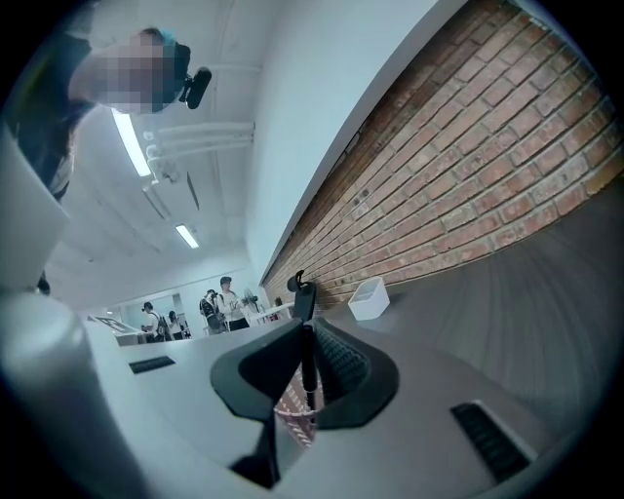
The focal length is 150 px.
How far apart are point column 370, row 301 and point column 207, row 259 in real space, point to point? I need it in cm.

About 511.0 cm apart.

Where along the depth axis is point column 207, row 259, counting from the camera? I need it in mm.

I'd say 4090 mm.

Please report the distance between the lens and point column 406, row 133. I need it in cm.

Depth: 41.8 cm.

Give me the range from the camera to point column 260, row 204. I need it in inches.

Approximately 71.5 in.

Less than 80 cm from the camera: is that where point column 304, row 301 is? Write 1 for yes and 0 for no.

0

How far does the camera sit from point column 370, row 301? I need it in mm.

Around 388 mm.

